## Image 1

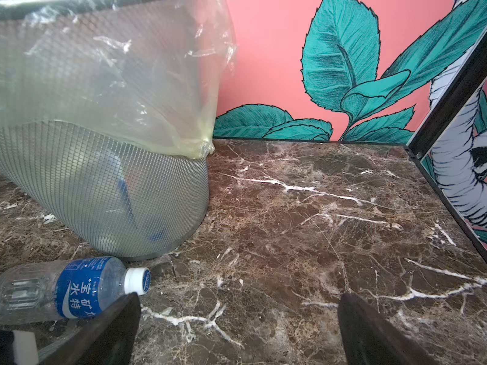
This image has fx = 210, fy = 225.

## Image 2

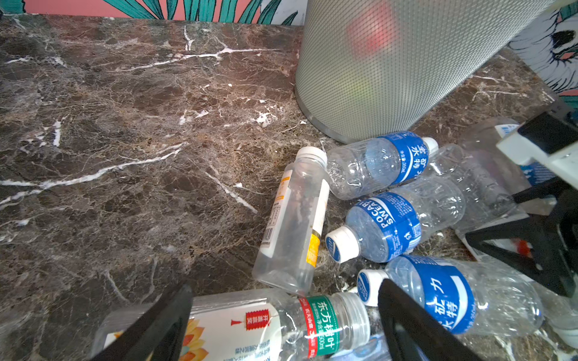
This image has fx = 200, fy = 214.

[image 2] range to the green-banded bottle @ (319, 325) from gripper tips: 10.1 cm
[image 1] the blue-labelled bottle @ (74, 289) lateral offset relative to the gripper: 17.8 cm left
